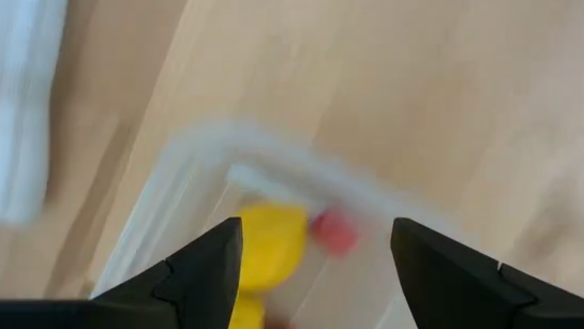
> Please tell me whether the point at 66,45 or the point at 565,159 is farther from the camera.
The point at 565,159.
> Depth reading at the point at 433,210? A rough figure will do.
210 mm.
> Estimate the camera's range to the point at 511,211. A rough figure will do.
214 mm.
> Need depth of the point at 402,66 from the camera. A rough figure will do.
195 mm.
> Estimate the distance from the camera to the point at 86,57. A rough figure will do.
180 mm.
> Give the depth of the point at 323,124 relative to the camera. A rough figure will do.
197 mm.
